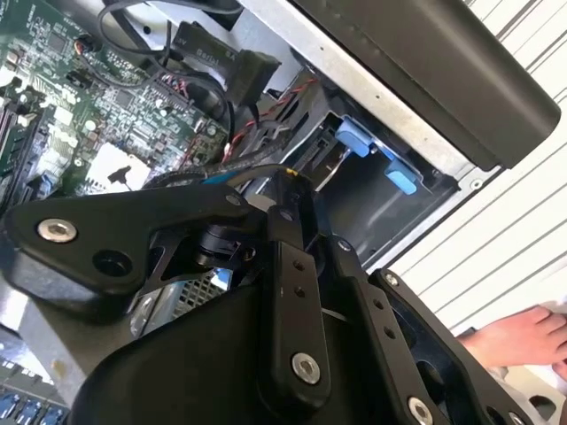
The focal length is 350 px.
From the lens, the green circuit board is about 0.297 meters away.
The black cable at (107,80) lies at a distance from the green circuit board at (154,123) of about 0.047 meters.
